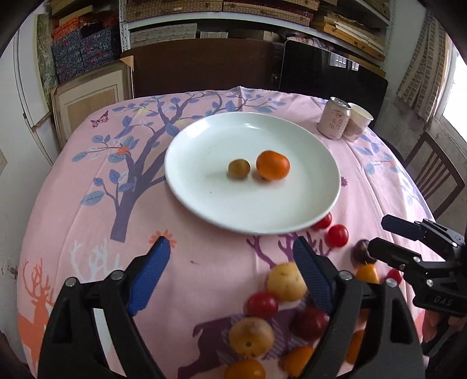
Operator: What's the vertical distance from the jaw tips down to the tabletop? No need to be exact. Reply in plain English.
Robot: The tool tip's height over the tabletop is 7 cm.
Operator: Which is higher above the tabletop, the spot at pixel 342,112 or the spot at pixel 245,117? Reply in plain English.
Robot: The one that's higher is the spot at pixel 342,112.
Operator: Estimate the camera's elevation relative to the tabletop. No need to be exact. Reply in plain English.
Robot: The lens's height over the tabletop is 19 cm.
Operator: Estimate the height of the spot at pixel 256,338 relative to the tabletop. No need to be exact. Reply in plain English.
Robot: The spot at pixel 256,338 is 3 cm above the tabletop.
